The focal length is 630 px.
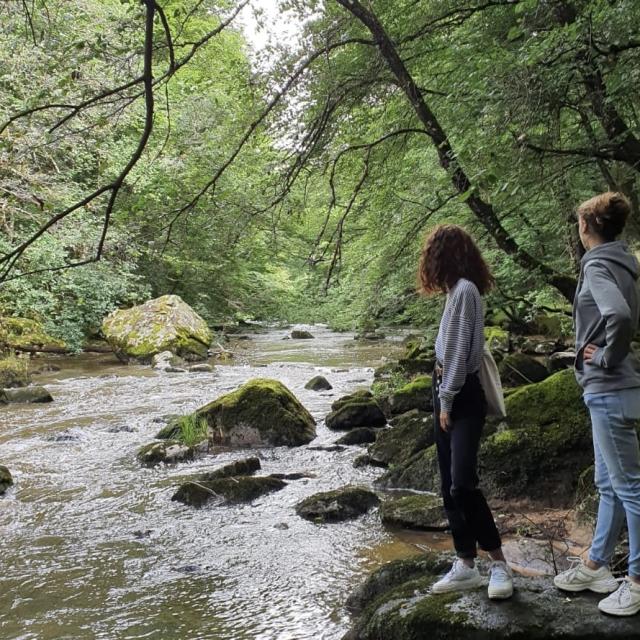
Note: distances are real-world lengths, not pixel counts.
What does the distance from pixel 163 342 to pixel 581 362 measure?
16.3 m

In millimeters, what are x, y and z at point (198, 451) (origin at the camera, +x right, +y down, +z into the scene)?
(-1670, 1807, 8625)

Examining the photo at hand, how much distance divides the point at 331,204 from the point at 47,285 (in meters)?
15.7

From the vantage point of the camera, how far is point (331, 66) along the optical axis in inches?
248

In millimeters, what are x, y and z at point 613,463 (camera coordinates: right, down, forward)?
(1250, 611, 2674)

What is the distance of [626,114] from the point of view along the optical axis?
543 centimetres

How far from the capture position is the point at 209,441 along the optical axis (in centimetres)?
894

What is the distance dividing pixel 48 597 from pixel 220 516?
1.95m

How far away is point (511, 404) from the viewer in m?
6.82

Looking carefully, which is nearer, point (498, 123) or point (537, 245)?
point (498, 123)

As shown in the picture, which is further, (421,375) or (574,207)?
(421,375)

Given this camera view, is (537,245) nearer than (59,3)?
No

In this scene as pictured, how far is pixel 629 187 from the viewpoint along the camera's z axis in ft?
21.1

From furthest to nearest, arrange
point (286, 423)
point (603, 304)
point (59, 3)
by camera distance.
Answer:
point (286, 423)
point (59, 3)
point (603, 304)

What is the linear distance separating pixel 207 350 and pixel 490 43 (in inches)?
550

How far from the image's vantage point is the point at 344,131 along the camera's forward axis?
22.2 ft

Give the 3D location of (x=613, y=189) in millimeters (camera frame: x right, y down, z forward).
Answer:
(2738, -1218, 5855)

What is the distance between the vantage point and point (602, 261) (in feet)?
8.76

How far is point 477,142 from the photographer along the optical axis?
16.7 feet

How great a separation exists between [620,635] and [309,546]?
3.27 m

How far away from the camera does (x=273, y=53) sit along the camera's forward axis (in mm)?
5922

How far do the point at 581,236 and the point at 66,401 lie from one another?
37.5ft

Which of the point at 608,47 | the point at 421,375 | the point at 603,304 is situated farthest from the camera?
the point at 421,375
